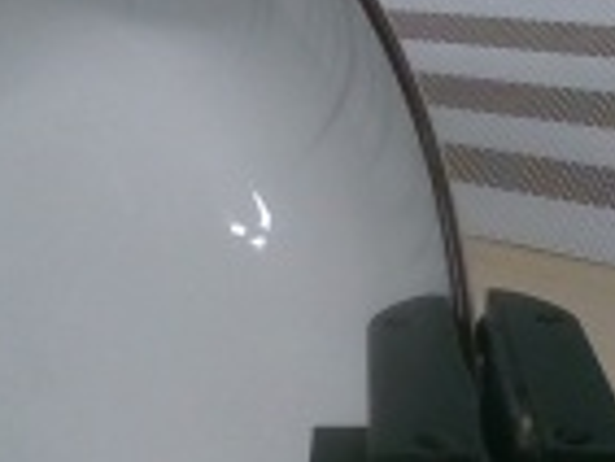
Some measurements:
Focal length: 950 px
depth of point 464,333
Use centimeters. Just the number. 10.8
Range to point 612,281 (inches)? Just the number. 8.0
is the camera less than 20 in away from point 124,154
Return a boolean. true
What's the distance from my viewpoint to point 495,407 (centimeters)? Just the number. 8.9
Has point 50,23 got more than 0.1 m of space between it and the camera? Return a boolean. true
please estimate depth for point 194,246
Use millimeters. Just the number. 176
